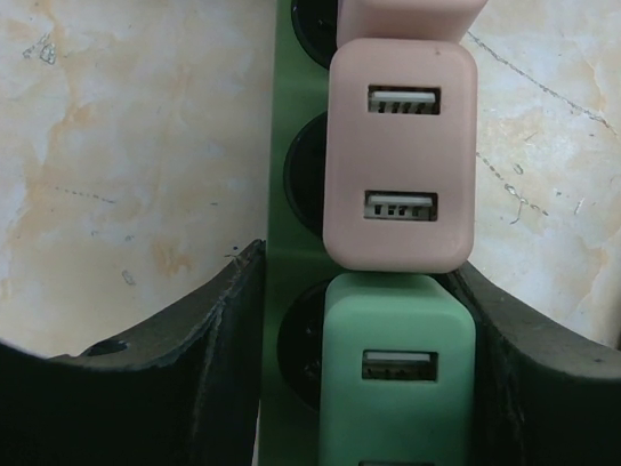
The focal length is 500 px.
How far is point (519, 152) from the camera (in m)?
0.173
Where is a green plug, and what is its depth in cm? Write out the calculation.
Position in the image: (396, 368)
Edge pixels: (321, 368), (473, 374)
Span in the image = √((473 - 321)² + (374 - 368)²) = 152 px
True span ≈ 2.5 cm
Distance from the camera = focal length × true span / span in the image = 500 × 2.5 / 152 = 8.2 cm
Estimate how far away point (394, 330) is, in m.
0.082
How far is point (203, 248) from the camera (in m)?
0.165
